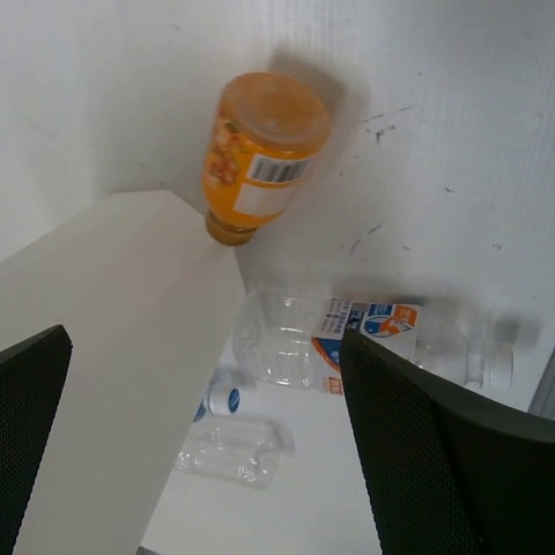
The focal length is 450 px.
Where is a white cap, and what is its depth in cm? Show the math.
Position in the image: (496, 353)
Endpoints: (497, 387), (498, 343)
Span in the image = sqrt((498 - 497)^2 + (387 - 343)^2) = 44 px
Real span: about 2.9 cm
Distance from the camera = focal length * real span / span in the image = 450 * 2.9 / 44 = 29.7 cm
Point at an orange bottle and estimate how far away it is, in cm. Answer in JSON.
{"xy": [271, 126], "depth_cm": 23.7}
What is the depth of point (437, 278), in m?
0.323
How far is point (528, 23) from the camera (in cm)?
22.0
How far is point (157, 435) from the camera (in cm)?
27.7
